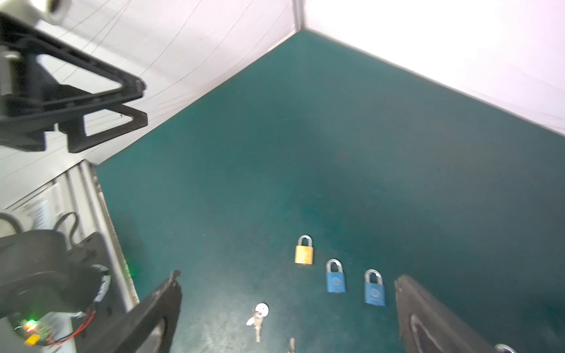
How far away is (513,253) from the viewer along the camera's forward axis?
312 mm

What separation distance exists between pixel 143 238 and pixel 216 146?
22.3cm

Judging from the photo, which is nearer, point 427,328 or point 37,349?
point 427,328

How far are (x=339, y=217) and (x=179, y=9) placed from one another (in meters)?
0.558

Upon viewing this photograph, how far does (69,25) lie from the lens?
41.0 cm

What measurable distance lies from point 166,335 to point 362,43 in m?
0.707

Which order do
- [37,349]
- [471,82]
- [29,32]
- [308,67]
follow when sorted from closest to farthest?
1. [29,32]
2. [37,349]
3. [471,82]
4. [308,67]

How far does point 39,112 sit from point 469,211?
1.666ft

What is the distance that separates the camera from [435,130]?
0.433m

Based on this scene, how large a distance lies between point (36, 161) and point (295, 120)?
581mm

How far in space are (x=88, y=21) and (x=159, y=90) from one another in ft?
0.570

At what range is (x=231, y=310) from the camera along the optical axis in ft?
1.116

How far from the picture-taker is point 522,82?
38.7 cm

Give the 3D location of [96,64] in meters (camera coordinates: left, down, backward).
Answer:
(0.137, -0.078, -0.163)

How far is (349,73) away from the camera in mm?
563

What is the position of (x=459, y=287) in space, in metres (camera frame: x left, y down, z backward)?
(-0.244, 0.142, -0.304)

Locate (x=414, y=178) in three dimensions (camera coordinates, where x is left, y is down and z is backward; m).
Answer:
(-0.238, 0.003, -0.391)

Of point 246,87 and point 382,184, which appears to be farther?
point 246,87

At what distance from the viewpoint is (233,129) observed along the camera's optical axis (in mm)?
531

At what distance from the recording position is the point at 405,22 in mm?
479

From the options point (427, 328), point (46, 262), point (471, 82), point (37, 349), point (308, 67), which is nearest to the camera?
point (427, 328)

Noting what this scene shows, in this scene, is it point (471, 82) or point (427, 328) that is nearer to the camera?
point (427, 328)

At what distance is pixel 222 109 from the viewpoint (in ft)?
1.886
